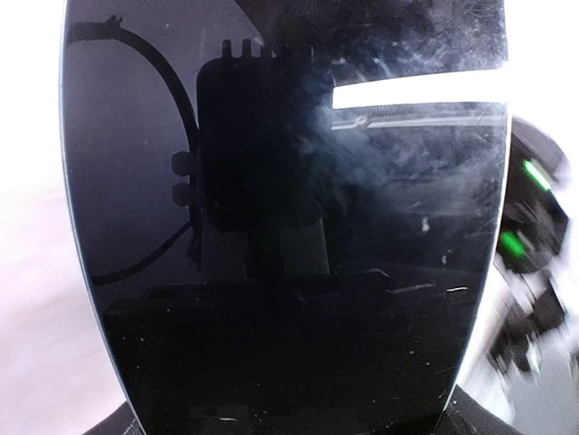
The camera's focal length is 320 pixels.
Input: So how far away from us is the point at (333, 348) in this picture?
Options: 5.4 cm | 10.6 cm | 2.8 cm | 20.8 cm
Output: 5.4 cm
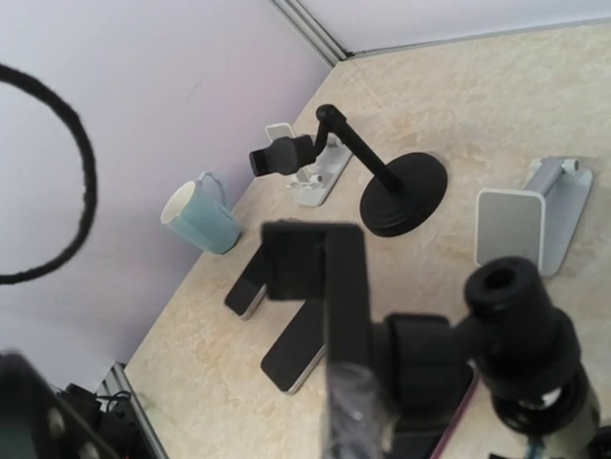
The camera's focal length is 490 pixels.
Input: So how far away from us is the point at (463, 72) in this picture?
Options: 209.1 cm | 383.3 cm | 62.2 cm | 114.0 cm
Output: 62.2 cm
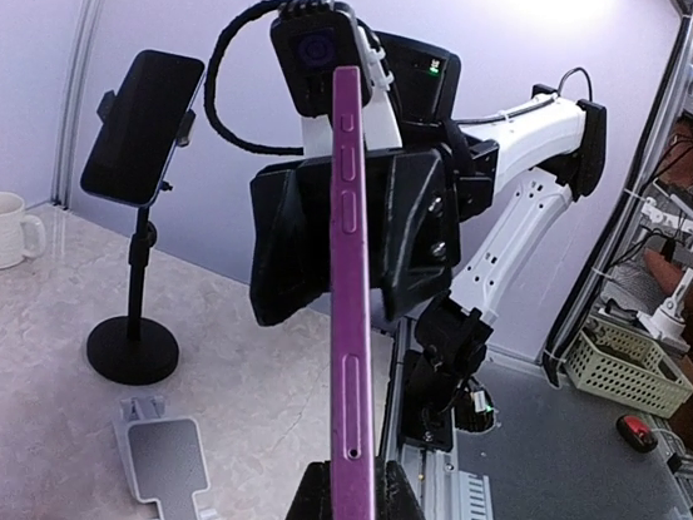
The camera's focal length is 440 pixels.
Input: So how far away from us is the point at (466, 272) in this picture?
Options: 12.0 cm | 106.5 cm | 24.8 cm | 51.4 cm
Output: 51.4 cm
